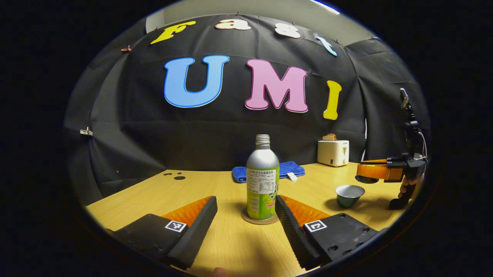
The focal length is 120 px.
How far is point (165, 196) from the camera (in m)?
0.290
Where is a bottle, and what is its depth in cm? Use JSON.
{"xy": [262, 162], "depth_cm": 19.6}
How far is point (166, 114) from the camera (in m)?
0.481
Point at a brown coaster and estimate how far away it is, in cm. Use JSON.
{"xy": [260, 222], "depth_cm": 19.2}
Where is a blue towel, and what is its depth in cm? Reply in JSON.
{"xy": [288, 166], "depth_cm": 58.4}
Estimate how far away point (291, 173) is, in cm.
50.1
